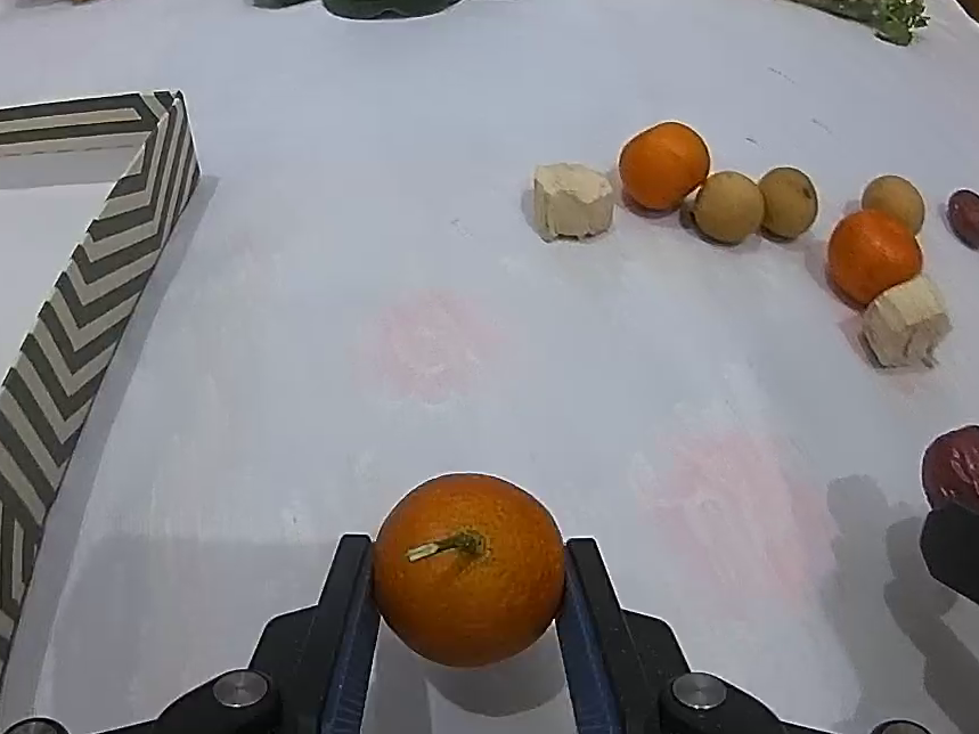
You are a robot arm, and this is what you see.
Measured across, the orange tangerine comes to 1.2 inches.
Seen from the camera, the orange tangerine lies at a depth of 4.0 inches.
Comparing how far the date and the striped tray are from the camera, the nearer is the date.
